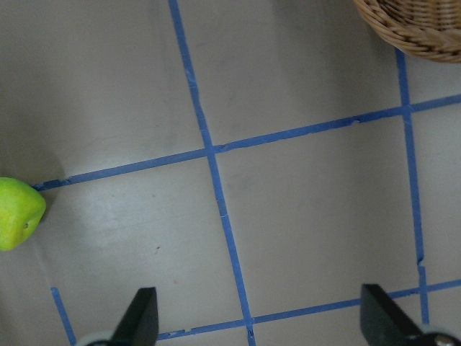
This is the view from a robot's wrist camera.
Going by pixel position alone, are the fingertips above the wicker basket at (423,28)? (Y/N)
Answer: N.
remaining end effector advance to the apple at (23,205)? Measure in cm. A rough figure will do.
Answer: 21 cm.
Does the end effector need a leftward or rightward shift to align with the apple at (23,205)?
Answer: Left.
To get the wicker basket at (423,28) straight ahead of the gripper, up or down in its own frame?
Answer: Up.
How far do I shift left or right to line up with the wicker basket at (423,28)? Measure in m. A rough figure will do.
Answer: 0.19 m right.
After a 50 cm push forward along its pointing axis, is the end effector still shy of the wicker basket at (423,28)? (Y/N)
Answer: N.
